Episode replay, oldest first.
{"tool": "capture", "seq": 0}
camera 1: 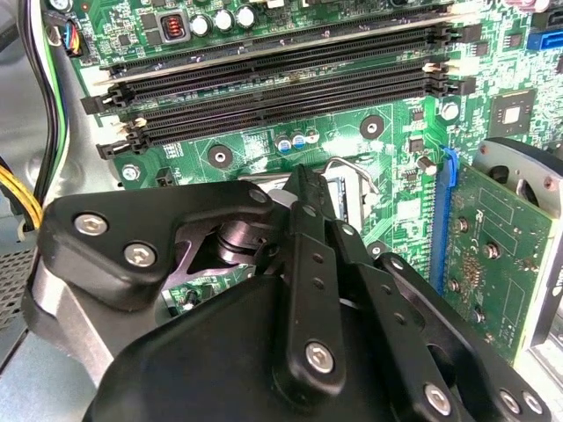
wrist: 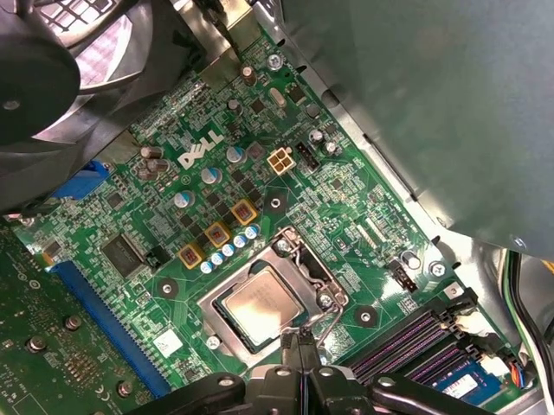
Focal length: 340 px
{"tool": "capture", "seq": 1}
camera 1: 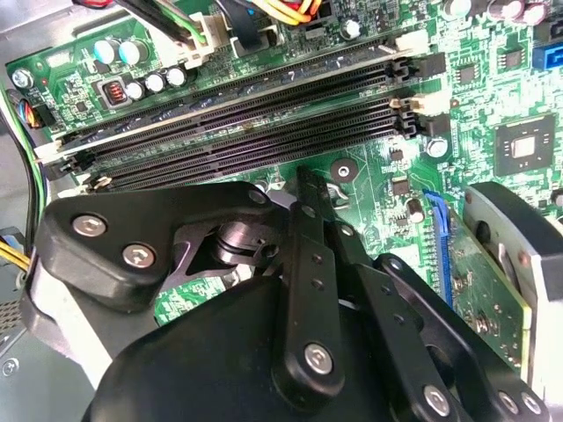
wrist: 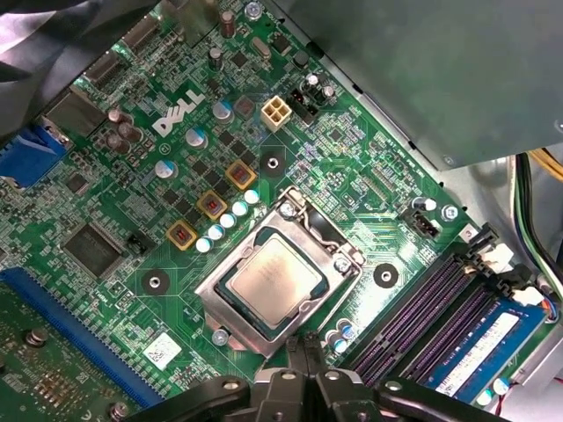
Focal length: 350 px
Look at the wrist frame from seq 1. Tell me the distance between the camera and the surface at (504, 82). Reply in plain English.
Roughly 10.7 cm.
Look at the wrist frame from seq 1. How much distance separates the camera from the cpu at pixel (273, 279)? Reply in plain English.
Around 15.5 cm.
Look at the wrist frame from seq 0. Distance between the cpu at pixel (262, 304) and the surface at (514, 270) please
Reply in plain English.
About 12.3 cm apart.
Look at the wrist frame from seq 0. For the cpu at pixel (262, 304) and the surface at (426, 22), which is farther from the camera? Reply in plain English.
Probably the cpu at pixel (262, 304).
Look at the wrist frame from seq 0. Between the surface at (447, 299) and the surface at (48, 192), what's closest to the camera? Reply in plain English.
The surface at (48, 192) is closer.
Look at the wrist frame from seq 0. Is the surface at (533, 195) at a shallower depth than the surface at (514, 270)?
yes
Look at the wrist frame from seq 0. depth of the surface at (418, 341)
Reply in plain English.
Its depth is about 17.3 cm.
